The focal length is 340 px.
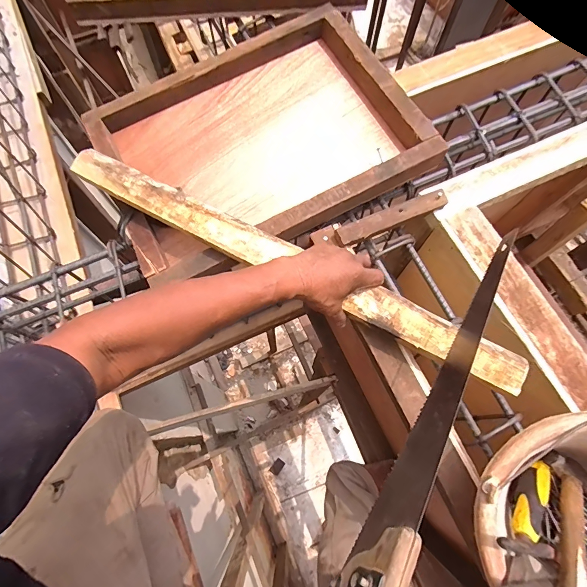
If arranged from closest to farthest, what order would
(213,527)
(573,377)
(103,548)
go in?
(103,548), (573,377), (213,527)

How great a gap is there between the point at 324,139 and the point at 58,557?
736 millimetres

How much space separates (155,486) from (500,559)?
50.3cm

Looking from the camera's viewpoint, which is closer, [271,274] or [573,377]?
[271,274]

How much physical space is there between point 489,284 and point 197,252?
15.87 inches

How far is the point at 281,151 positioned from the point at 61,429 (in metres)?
0.564

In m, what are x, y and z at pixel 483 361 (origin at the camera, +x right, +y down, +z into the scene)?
(0.244, 0.088, 0.450)

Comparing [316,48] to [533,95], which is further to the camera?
[533,95]

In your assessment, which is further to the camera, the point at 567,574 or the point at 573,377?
the point at 573,377

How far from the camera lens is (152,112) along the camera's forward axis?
0.675m

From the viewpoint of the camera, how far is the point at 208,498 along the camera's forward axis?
1854 millimetres

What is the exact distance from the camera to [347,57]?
675 millimetres

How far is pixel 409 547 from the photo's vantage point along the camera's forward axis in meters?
0.270

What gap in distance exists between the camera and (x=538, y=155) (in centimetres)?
62.9

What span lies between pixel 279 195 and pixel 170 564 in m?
0.698

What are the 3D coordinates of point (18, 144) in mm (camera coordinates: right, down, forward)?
(-927, -498, 1136)

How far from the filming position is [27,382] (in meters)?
0.221

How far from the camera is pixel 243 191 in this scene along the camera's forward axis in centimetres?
62.1

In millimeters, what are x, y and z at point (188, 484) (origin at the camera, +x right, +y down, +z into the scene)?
(-520, 944, 1623)

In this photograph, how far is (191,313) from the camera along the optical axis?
338 millimetres

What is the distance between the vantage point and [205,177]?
2.075ft

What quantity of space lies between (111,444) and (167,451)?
4.300 feet

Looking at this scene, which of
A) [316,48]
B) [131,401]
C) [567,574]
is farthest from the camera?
[131,401]
